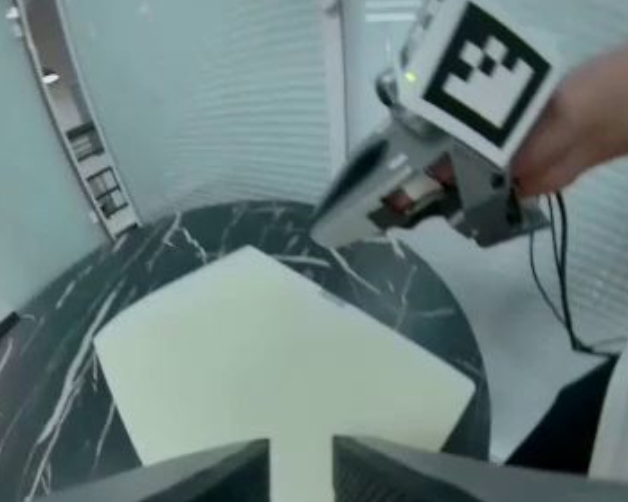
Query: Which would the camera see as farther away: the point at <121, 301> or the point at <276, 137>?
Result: The point at <276, 137>
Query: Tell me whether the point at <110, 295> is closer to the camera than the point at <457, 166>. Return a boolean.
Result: False
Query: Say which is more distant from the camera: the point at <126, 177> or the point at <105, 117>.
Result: The point at <126, 177>
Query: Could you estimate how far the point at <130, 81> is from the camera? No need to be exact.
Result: About 716 mm
